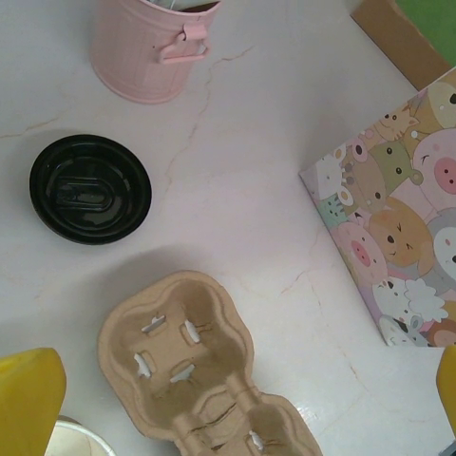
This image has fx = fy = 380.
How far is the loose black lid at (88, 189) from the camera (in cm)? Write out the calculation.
Real span ≈ 8.9 cm
Endpoints: (29, 189), (151, 189)
Span in the image = 151 - 29 = 122 px
Distance from the camera = focal length * real span / span in the image = 380 * 8.9 / 122 = 27.7 cm
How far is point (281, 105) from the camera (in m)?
0.420
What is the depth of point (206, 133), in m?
0.372
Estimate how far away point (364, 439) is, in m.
0.358
